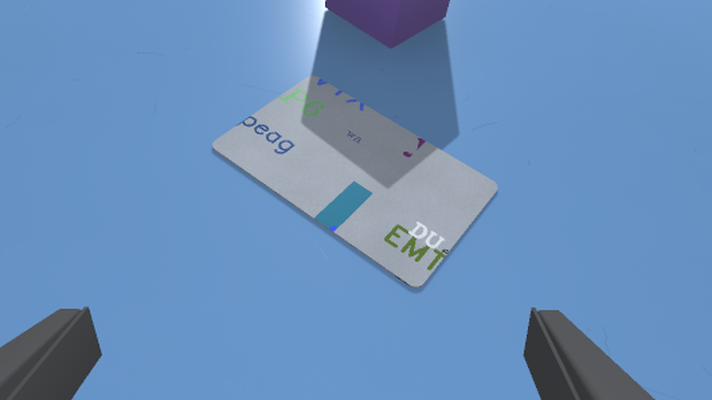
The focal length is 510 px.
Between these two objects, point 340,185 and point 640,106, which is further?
point 640,106

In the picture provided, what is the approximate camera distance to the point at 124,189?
16.0 cm

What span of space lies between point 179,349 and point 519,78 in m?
0.170

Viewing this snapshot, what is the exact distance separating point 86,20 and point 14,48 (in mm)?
29

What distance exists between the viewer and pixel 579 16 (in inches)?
10.04

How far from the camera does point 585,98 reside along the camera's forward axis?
21.3 cm

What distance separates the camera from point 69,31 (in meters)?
0.205

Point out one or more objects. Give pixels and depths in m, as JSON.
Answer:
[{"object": "card", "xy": [360, 176], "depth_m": 0.172}]

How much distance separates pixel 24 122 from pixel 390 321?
0.137m

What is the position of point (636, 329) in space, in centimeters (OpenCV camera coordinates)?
(8.3, 3.8, 14.7)

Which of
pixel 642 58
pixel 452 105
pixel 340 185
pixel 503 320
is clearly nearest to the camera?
pixel 503 320

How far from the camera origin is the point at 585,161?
0.189 meters

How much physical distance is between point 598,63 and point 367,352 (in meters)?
0.178

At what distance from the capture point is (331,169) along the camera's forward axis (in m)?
0.173

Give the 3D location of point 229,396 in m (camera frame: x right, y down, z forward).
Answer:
(-0.031, 0.048, 0.124)

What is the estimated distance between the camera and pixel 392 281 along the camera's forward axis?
149 mm

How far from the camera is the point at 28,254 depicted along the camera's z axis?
0.143 metres

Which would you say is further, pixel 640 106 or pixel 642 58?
pixel 642 58
